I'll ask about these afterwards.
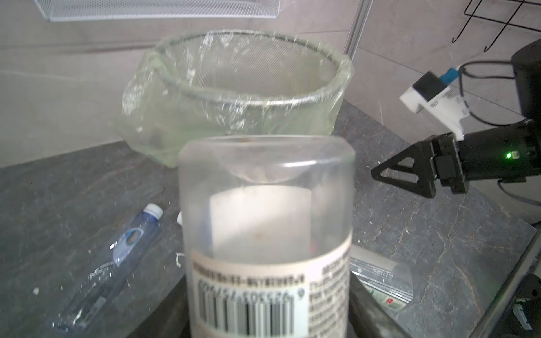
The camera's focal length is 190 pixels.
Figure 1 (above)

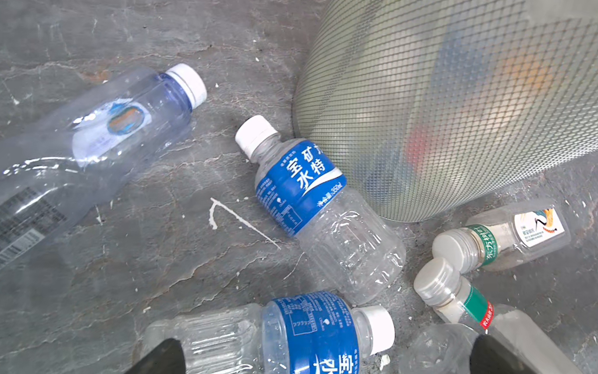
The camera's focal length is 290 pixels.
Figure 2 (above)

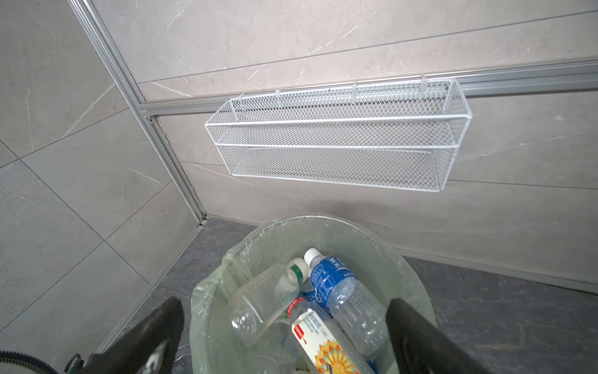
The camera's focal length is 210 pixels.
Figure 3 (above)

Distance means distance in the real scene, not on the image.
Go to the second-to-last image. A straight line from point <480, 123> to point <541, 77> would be 40 mm long.
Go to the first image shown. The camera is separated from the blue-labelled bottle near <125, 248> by 337 mm.
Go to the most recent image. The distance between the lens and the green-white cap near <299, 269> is 371 mm.
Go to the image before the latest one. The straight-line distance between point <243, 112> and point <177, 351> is 232 mm.
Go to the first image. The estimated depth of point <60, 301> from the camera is 291 mm.
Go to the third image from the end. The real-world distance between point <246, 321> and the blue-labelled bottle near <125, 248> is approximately 399 mm.
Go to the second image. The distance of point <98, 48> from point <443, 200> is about 318 mm.
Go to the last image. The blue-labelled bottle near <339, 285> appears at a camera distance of 310 mm.
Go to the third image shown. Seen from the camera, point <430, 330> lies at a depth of 70 mm.
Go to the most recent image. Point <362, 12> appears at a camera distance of 333 mm.
